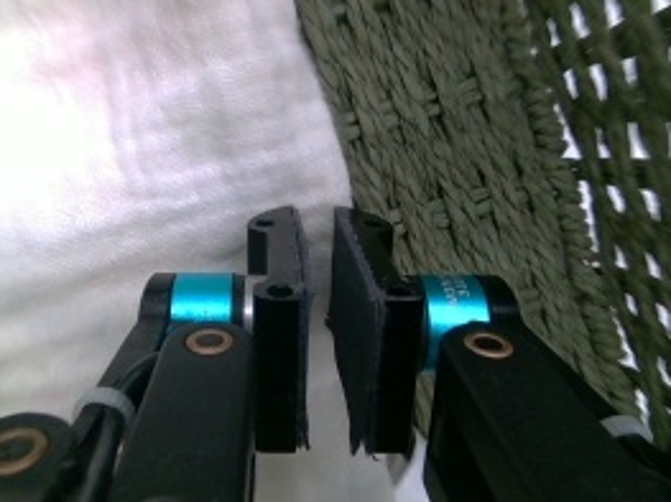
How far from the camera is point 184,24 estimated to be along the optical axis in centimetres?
11.6

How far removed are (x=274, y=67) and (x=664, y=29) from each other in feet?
0.234

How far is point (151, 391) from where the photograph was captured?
60mm

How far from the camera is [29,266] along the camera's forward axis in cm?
11.4

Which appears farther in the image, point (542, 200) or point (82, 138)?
point (542, 200)

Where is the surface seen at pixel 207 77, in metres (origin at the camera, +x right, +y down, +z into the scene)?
(-0.028, -0.038, 0.118)

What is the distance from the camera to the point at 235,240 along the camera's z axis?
0.405 feet

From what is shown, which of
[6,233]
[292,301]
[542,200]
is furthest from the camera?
[542,200]

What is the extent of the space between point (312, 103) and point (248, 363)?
7.3 cm

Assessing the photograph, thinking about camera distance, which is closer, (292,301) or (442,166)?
(292,301)

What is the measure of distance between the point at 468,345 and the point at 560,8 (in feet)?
0.267

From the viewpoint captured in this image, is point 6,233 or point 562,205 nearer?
point 6,233

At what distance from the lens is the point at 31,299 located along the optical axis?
0.378 ft

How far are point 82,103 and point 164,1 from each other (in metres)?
0.028

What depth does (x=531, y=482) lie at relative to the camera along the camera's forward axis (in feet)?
0.177

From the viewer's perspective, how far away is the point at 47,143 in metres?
0.112

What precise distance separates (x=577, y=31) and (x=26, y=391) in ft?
0.458

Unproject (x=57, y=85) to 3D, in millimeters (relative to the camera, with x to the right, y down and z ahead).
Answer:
(-60, -36, 111)

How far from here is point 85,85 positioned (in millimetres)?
112

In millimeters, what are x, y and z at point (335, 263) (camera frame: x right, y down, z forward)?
(0, 2, 103)

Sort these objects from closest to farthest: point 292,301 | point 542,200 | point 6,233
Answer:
point 292,301
point 6,233
point 542,200

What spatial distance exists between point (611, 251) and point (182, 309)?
100 mm

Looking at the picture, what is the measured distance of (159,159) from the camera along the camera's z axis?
118 mm
